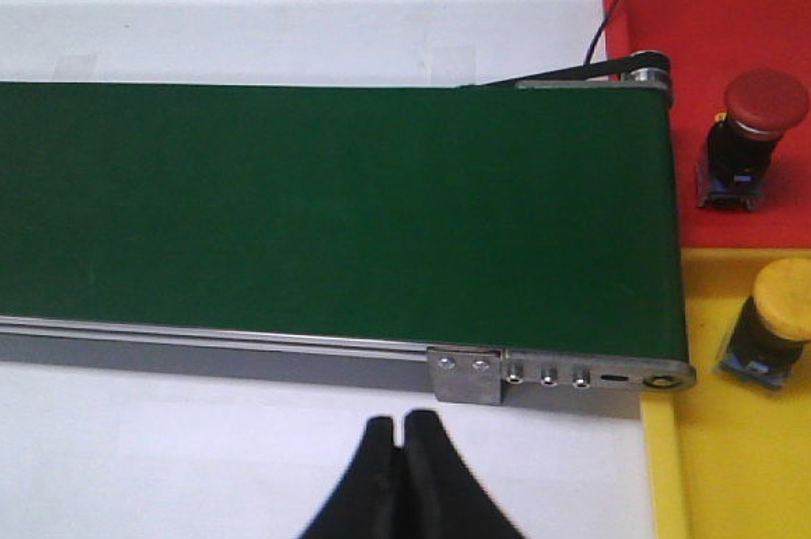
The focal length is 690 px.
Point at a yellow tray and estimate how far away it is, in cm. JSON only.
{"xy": [747, 460], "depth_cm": 33.6}
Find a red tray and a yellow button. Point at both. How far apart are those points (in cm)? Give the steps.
Red tray: at (726, 17), depth ≈ 46.6 cm
Yellow button: at (800, 295), depth ≈ 29.1 cm
Difference in the image plane ≈ 19.0 cm
Depth difference = 46.6 − 29.1 = 17.5 cm
Total distance = √(difference in the image plane² + depth difference²) = √(19.0² + 17.5²) = 25.8 cm
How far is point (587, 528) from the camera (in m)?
0.333
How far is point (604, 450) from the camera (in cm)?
34.8
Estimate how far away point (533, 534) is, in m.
0.335
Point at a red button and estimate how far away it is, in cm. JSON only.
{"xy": [766, 99], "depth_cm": 33.5}
